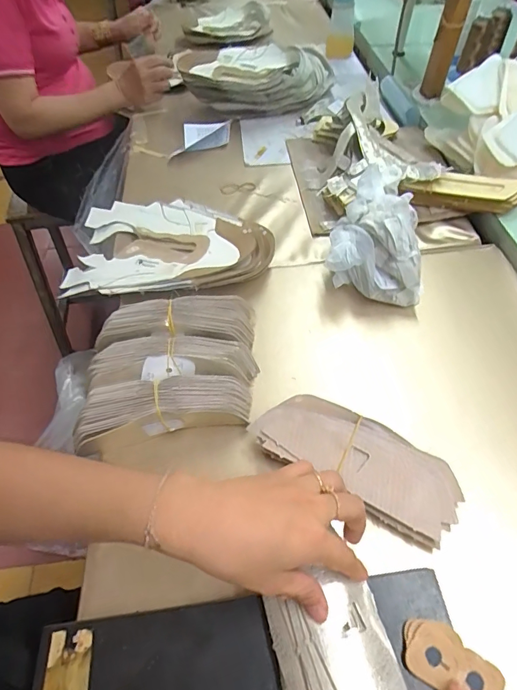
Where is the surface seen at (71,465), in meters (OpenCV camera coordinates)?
(-0.137, 0.089, 0.314)

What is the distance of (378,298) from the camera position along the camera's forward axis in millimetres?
525

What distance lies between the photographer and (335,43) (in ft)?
3.343

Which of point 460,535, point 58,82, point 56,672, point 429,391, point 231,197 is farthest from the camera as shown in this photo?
point 58,82

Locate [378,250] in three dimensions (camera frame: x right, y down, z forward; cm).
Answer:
(14.2, -11.2, 50.7)

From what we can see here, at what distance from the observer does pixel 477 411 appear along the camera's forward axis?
1.502 ft

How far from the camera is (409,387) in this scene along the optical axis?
0.477 metres

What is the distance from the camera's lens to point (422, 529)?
36.1 cm

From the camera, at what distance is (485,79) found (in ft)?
2.206

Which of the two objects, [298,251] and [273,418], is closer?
[273,418]

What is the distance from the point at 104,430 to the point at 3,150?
0.822 metres

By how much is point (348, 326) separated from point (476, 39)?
734 mm

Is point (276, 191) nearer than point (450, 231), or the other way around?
point (450, 231)

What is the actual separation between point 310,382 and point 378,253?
0.175 meters

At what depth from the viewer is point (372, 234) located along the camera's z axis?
1.629 feet

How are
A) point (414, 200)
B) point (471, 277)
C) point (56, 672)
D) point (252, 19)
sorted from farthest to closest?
1. point (252, 19)
2. point (414, 200)
3. point (471, 277)
4. point (56, 672)

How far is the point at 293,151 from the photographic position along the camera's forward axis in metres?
0.773

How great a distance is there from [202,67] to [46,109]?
33.6 cm

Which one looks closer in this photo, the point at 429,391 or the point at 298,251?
the point at 429,391

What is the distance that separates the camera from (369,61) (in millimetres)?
1007

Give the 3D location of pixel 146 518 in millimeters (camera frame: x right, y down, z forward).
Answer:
(-69, 107, 263)

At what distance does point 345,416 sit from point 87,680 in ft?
0.947

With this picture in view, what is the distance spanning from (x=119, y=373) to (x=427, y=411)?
0.325m
